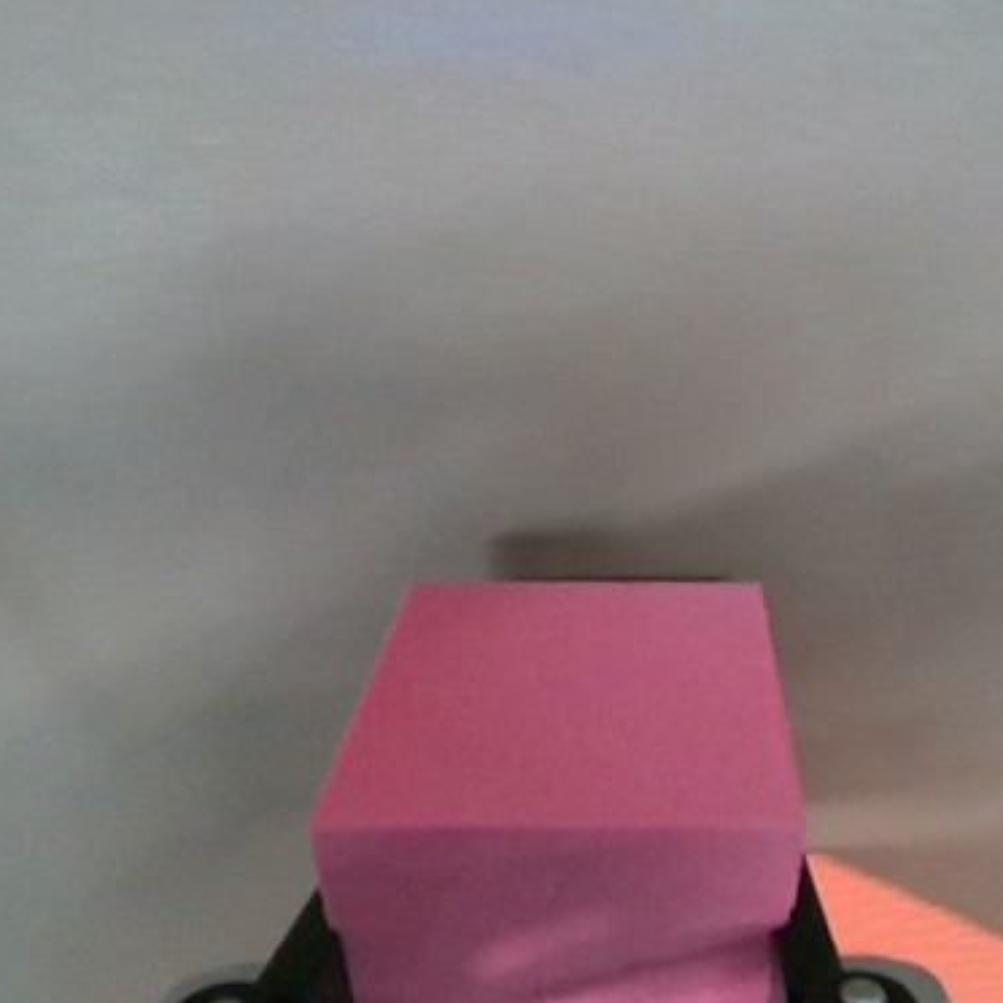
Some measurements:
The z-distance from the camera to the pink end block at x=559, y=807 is 127 millimetres.
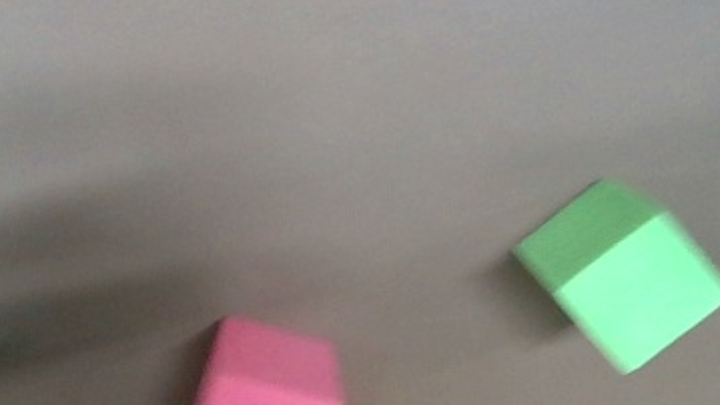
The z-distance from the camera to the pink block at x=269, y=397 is 357 millimetres.
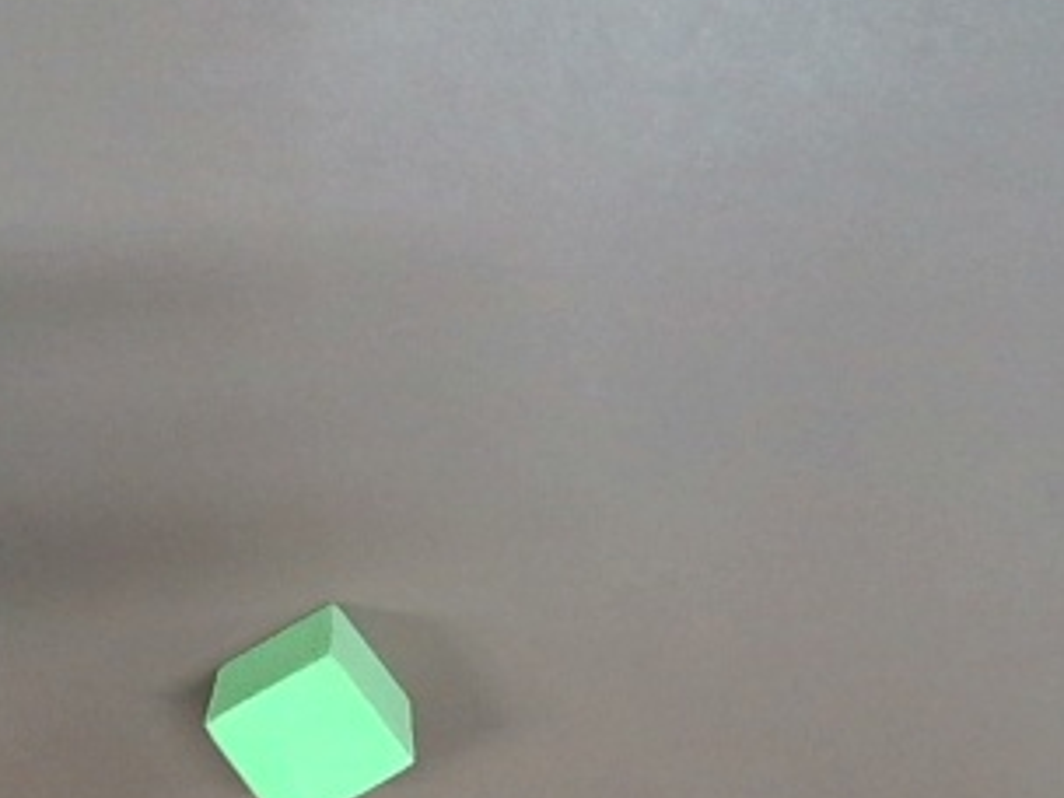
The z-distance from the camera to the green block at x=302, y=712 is 534 millimetres.
